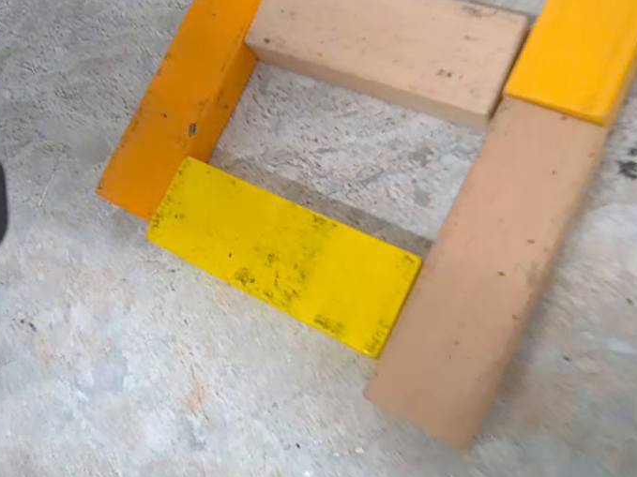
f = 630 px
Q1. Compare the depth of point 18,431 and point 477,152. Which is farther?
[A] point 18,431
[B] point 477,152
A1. A

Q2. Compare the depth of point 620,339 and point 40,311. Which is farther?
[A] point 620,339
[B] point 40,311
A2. B

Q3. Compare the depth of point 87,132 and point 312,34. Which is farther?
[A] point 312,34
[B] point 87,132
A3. B

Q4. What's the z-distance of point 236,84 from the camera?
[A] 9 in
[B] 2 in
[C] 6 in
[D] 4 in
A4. A

